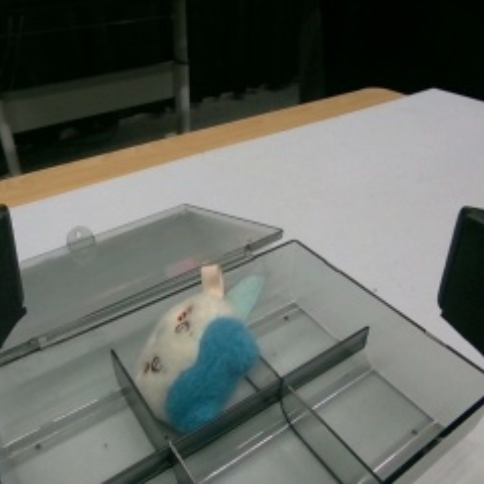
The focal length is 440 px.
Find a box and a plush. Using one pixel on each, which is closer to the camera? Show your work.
Box: pixel (359, 398), depth ≈ 22.1 cm
Plush: pixel (198, 357), depth ≈ 19.6 cm
Comparison: 19.6 < 22.1
Answer: plush
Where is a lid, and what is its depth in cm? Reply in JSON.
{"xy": [95, 277], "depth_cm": 30.5}
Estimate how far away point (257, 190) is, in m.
0.41
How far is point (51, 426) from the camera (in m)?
0.21
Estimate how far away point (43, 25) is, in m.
2.09
